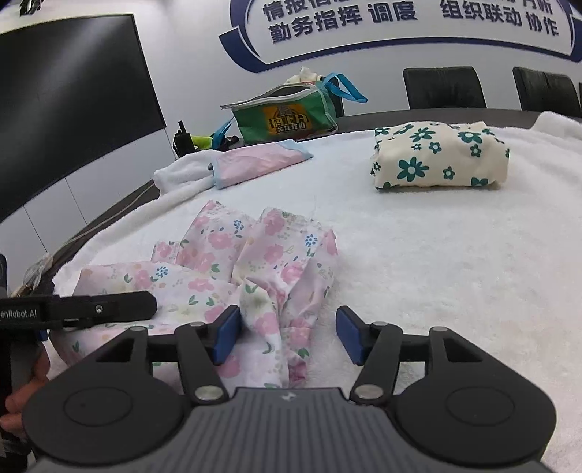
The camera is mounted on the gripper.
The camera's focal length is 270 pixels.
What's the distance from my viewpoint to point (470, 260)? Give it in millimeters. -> It's 170 mm away.
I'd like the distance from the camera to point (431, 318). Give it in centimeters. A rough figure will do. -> Somewhere near 14 cm.
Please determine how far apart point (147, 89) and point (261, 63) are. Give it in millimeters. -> That's roughly 1114 mm.
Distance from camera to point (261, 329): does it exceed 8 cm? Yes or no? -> yes
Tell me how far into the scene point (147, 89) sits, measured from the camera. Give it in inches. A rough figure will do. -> About 80 in from the camera.
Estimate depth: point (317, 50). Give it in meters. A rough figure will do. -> Its depth is about 2.08 m.
